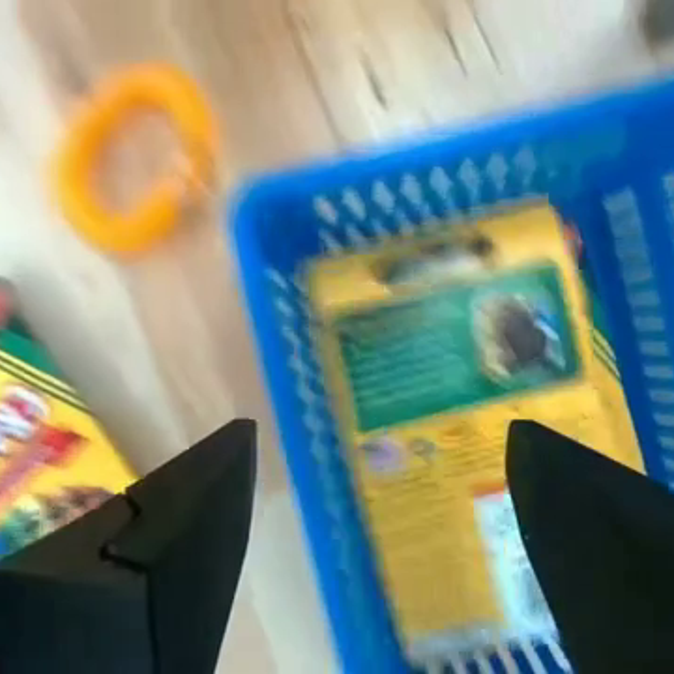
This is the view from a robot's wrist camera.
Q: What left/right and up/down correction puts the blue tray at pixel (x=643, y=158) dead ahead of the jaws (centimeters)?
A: right by 7 cm; up by 5 cm
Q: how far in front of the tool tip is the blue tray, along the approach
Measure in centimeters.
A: about 6 cm
